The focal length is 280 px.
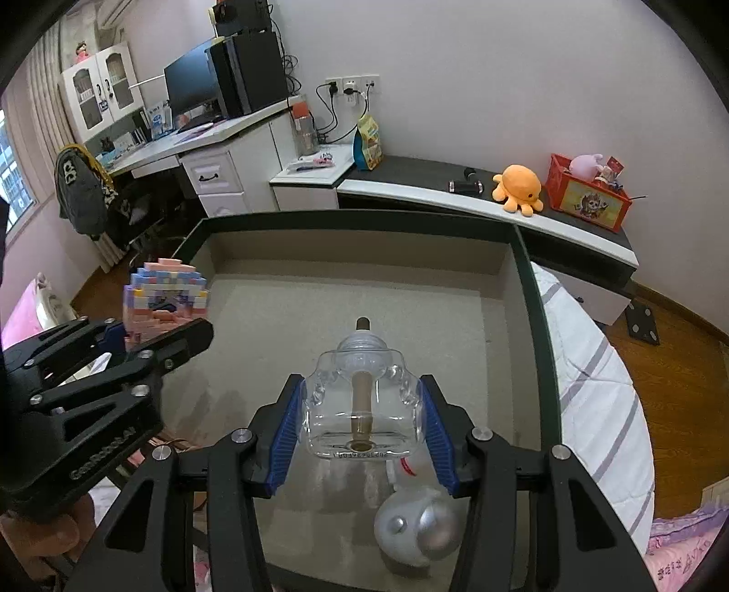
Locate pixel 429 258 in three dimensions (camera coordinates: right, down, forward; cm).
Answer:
(5.6, -4.3, 21.7)

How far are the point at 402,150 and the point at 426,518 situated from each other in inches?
50.51

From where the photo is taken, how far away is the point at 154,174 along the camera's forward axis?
1215 millimetres

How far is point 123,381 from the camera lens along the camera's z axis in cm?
8.3

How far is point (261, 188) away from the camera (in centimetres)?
100.1

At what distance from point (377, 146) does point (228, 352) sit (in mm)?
1099

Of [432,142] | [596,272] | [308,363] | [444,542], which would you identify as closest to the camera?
[444,542]

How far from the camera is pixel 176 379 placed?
190mm

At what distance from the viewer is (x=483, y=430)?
76 millimetres

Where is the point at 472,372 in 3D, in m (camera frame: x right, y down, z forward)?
(0.075, 0.040, 0.173)

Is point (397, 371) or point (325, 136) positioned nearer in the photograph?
point (397, 371)

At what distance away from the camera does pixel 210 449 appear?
0.067 metres

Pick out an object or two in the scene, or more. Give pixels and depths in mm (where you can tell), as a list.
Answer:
- red crate (589, 195)
- striped white cloth (592, 386): 148 mm
- box (528, 291): 152 mm
- clear glass bottle (361, 401)

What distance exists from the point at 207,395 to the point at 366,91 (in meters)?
1.237

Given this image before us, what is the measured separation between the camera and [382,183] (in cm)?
94.9

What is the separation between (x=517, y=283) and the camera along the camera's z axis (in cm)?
17.0

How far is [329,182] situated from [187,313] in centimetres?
93.5

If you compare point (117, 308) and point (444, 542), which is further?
point (117, 308)
